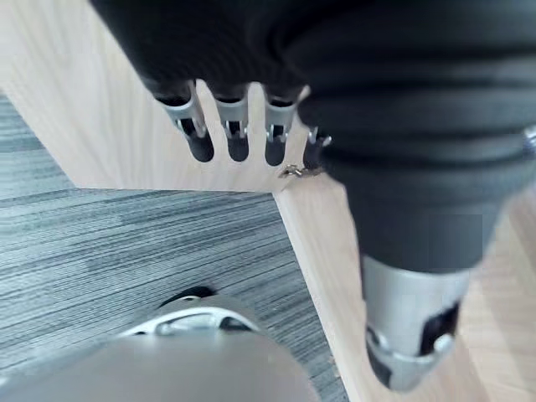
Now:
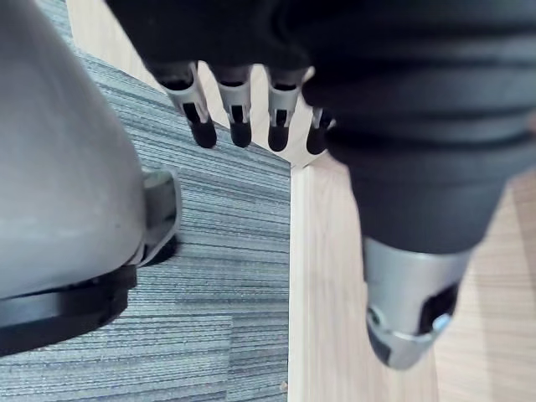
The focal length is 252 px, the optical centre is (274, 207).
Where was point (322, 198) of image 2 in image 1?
[306, 209]
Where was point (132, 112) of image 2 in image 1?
[136, 210]
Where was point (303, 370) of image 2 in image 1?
[340, 343]
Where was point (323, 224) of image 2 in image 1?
[314, 229]
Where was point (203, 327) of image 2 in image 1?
hidden
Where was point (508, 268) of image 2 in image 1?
hidden
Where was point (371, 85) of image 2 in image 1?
on the gripper
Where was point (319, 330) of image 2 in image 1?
[340, 311]
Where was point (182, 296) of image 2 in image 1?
hidden
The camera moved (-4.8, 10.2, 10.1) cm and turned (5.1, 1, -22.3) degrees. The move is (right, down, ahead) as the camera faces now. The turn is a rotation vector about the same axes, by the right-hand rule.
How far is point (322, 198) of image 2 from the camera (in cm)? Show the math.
In image 1: (306, 209)
Lens distortion: small
Corrected for the turn = (306, 209) rotated by (-5.1, -1, 22.3) degrees = (294, 242)
Disparity in y = 242 - 198 = 44 px
Pixels from centre = 242 - 207 = 35 px
Depth = (focal length * move down - pixels from centre * move ahead) / disparity = (252 * 10.2 - 35 * 10.1) / 44 = (2570.4 - 353.5) / 44 = 2216.9 / 44 = 50.4 cm
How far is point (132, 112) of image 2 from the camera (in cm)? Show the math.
In image 1: (136, 210)
Lens distortion: small
Corrected for the turn = (136, 210) rotated by (-5.1, -1, 22.3) degrees = (136, 178)
Disparity in y = 178 - 112 = 66 px
Pixels from centre = 178 - 207 = -29 px
Depth = (focal length * move down - pixels from centre * move ahead) / disparity = (252 * 10.2 - (-29) * 10.1) / 66 = (2570.4 - (-292.9)) / 66 = 2863.3 / 66 = 43.4 cm
